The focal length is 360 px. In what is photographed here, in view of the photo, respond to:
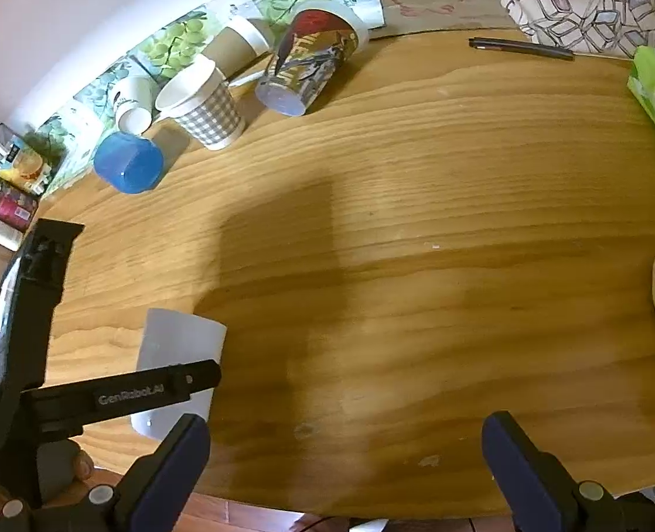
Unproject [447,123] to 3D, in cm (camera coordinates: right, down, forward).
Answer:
(9.9, -12.3, 27.7)

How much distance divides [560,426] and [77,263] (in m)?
0.530

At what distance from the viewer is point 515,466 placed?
76 millimetres

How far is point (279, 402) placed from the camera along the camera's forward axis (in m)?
0.229

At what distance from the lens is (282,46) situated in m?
0.299

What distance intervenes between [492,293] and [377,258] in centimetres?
8.1

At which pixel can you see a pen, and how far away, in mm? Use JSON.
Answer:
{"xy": [521, 48], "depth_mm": 285}

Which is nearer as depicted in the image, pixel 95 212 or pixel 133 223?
pixel 133 223

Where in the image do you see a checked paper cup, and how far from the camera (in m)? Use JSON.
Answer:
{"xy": [204, 108], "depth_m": 0.307}

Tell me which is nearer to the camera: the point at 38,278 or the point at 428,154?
the point at 38,278

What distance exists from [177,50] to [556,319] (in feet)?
1.864

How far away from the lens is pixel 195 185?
351mm

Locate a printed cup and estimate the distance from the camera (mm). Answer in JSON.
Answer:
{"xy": [310, 58], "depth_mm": 295}

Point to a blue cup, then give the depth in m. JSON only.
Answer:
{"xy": [128, 164], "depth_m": 0.344}

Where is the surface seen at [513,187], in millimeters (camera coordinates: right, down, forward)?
(134, -61, 235)

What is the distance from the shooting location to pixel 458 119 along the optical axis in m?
0.276

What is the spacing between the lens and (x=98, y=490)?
62 mm

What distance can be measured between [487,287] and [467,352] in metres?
0.044

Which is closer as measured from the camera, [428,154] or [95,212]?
[428,154]

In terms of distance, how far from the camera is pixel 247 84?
1.335 ft

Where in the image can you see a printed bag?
[588, 3]

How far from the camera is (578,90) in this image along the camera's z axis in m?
0.252
